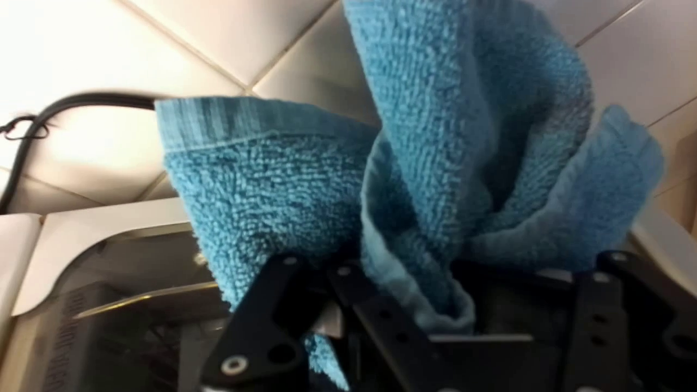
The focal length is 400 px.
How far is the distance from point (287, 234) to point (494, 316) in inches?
2.71

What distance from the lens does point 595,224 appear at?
0.132 meters

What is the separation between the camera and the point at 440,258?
12.6 cm

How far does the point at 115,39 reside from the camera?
0.166 metres

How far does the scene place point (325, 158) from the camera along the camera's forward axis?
0.131 m

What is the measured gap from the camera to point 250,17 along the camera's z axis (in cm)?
17.1

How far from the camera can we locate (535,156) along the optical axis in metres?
0.135

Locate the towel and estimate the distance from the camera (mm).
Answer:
[425, 120], 115 mm

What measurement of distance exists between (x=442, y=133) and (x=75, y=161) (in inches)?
7.58

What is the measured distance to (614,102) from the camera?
0.252 meters

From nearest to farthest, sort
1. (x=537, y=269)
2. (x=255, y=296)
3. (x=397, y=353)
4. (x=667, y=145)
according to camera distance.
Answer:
(x=397, y=353) < (x=255, y=296) < (x=537, y=269) < (x=667, y=145)

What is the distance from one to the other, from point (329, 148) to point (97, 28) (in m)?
0.113

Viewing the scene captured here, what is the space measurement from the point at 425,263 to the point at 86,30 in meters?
0.161

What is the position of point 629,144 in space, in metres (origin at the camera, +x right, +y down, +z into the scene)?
(0.090, -0.017, 0.129)

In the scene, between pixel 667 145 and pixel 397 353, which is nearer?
pixel 397 353

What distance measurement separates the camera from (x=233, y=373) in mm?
80

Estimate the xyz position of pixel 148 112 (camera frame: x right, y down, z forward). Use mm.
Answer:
(-99, -42, 195)

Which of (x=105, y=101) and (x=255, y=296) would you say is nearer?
(x=255, y=296)
